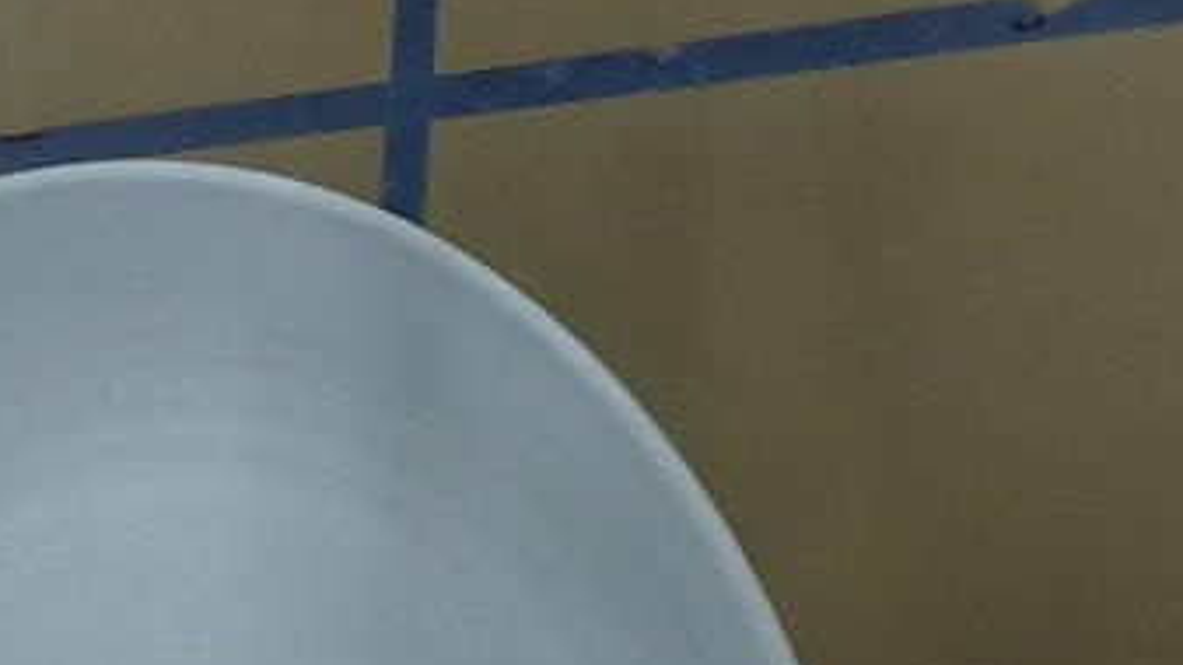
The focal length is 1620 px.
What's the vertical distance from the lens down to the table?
The camera is at 27.7 cm.
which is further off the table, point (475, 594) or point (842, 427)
Point (475, 594) is higher.
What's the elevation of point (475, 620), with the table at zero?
It's 7.8 cm up.
